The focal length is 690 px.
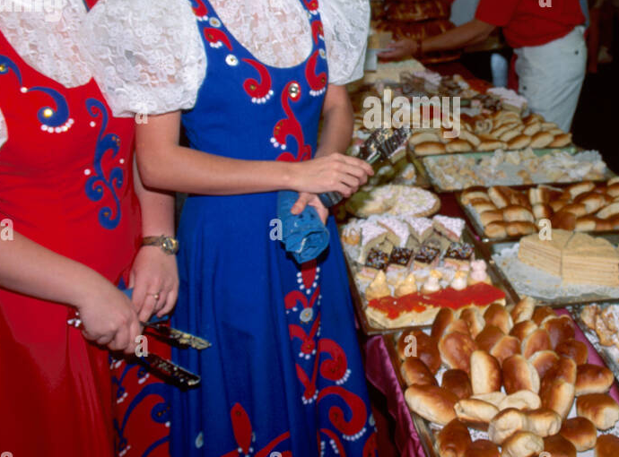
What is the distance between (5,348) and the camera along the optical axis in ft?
5.16

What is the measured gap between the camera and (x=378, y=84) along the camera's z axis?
4004mm

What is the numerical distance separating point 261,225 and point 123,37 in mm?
515

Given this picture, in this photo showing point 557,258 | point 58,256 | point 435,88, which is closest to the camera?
point 58,256

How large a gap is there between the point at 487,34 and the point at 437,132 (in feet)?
2.52

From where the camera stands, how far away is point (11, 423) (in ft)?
5.22

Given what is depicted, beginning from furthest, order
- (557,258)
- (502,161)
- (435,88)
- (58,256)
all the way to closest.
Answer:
(435,88) > (502,161) > (557,258) > (58,256)

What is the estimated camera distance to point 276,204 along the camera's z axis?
1.66 meters

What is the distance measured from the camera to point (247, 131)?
5.14 feet

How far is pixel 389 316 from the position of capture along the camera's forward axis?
76.4 inches

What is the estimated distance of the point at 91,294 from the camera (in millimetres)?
1476

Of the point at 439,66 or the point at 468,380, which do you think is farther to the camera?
the point at 439,66

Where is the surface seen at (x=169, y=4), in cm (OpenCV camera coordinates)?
(-29, -47, 146)

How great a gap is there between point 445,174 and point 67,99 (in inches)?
70.6

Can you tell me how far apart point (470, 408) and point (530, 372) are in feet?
0.57

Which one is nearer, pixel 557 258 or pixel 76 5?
pixel 76 5

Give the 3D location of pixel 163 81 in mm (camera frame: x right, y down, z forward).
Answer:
(-295, -305, 1448)

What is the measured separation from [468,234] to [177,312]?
108 centimetres

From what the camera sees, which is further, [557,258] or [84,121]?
[557,258]

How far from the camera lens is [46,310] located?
1.57 metres

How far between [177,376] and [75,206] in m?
0.42

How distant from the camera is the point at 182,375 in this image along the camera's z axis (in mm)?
1492

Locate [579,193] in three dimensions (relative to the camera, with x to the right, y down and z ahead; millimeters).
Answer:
(1035, -130, 2527)
